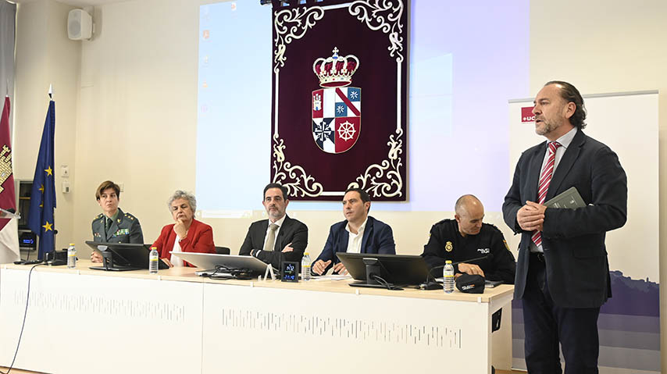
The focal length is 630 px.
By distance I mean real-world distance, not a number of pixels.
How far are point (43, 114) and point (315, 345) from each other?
454cm

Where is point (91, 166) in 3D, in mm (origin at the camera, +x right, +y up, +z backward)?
(-2500, 210, -6551)

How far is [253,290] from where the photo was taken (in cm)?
333

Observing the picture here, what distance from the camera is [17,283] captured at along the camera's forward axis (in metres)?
4.11

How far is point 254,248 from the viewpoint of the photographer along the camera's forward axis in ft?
15.2

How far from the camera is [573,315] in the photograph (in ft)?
8.58

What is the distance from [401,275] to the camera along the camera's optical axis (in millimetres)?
3119

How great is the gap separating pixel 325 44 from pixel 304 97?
0.49 m

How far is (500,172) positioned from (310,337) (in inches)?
92.4

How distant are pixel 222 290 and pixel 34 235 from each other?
11.6 feet

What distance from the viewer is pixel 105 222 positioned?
16.8ft

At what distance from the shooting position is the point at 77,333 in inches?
151

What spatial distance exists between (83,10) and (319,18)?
2.64 meters

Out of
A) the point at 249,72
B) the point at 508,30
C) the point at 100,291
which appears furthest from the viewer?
the point at 249,72

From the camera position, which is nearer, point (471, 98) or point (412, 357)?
point (412, 357)

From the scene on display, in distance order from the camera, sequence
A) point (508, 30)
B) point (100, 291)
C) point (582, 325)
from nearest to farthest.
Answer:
point (582, 325), point (100, 291), point (508, 30)

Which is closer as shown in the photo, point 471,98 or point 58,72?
point 471,98

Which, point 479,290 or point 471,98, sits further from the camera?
point 471,98

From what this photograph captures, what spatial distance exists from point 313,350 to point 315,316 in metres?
0.17

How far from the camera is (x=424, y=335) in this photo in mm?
2902

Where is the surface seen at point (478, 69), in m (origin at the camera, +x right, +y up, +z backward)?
(1.14, 0.92, -4.98)

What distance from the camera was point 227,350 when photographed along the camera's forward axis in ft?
11.0

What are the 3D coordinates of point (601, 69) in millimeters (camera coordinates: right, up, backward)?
(1934, 845, -4566)
